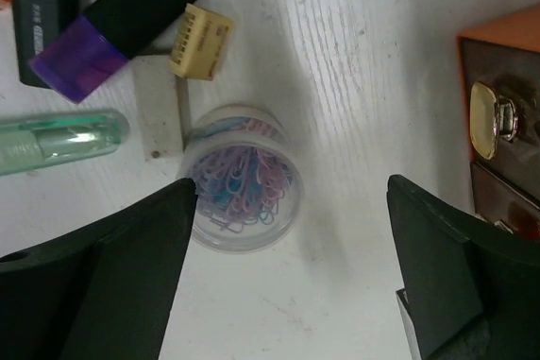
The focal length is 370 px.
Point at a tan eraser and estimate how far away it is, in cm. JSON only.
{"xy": [201, 42], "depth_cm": 17.3}
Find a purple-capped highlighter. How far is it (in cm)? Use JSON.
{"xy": [132, 11], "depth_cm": 16.2}
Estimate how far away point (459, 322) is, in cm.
8.2
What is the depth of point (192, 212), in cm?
14.6
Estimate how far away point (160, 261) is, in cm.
11.3
